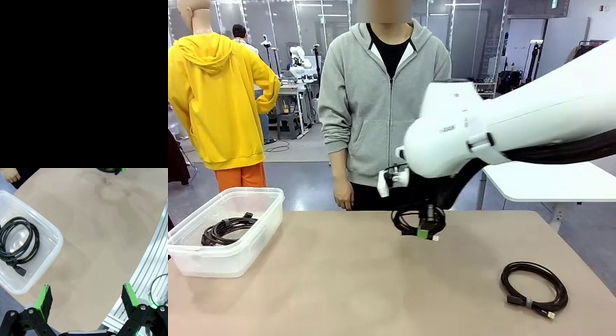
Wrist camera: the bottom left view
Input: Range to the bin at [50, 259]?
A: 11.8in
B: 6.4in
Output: A
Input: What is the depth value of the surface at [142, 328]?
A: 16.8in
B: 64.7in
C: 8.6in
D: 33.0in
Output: A
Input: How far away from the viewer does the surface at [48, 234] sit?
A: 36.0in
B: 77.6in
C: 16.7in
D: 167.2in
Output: C
